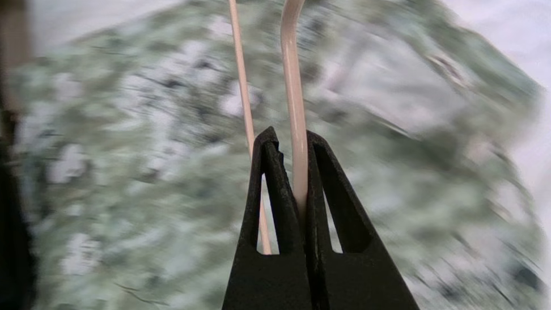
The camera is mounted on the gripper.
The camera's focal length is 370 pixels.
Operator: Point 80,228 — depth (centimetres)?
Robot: 37.3 cm
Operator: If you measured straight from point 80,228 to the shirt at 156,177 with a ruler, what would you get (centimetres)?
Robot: 9.3 cm
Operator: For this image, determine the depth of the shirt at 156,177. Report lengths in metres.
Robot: 0.390 m
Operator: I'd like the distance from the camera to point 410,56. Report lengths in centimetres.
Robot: 42.6 cm
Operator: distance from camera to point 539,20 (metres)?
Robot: 0.437 m
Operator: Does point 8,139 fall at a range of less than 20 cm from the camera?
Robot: no
